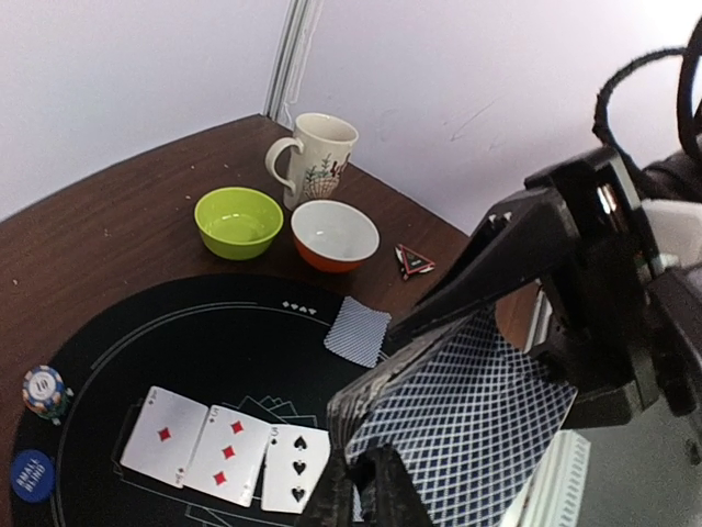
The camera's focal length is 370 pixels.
hand-frame displacement to the mug located at (318,148) (m) = left by 0.065, up by 0.041 and forward by 0.434
the green bowl located at (237,219) forward separation from the fingertips along the gripper's axis (m) = 0.404
sideways offset of the green bowl located at (237,219) from fingertips (m) = left by 0.178
